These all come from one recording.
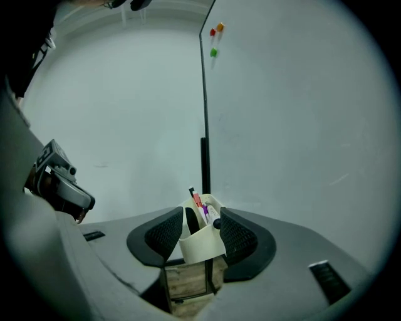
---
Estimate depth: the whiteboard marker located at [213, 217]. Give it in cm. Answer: 13.3 cm.
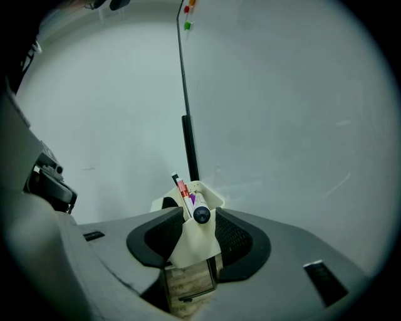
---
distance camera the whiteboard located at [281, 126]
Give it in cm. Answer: 4.3 cm.
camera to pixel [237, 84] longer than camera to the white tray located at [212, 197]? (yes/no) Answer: No.
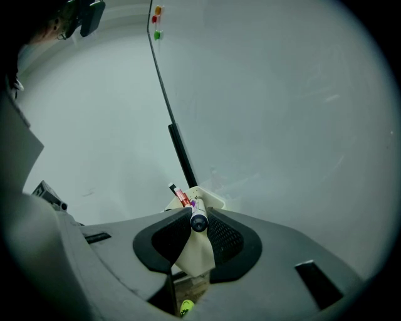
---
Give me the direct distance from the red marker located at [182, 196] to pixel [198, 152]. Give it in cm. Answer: 10.0 cm.
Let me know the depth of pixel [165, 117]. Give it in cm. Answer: 22.7 cm.
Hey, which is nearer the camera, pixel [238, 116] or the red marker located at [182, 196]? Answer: Pixel [238, 116].
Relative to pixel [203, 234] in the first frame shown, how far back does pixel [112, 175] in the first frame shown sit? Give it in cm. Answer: 12.2 cm.
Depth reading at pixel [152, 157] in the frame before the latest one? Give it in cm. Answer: 24.6 cm.
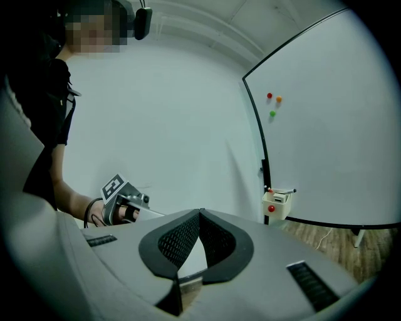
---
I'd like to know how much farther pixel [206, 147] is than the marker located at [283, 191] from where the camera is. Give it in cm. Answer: 45.9 cm.
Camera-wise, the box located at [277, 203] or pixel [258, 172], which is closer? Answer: The box located at [277, 203].
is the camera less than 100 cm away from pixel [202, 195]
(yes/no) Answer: Yes.
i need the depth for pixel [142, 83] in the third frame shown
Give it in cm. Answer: 21.4 cm.
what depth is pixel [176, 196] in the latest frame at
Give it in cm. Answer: 66.3 cm.
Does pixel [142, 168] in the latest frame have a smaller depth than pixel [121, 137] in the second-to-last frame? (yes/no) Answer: No.
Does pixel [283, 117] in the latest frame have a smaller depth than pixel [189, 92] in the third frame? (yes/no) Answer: No.
